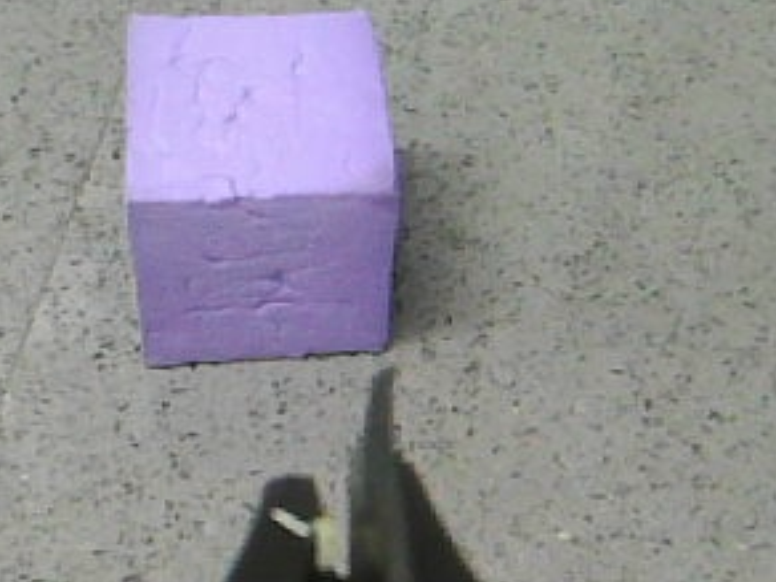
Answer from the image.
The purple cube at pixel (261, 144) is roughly 2.2 inches across.
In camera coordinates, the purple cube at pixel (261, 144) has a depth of 11.1 inches.
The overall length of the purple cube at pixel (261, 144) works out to 3.2 inches.
